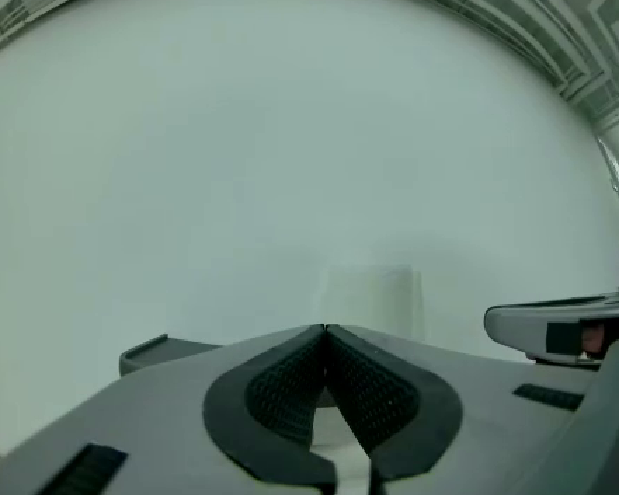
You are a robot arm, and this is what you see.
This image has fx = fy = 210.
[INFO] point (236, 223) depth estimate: 0.256m
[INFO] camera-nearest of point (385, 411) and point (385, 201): Point (385, 411)
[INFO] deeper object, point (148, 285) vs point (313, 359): Point (148, 285)
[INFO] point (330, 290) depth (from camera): 0.252m
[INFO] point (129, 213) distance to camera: 0.242m
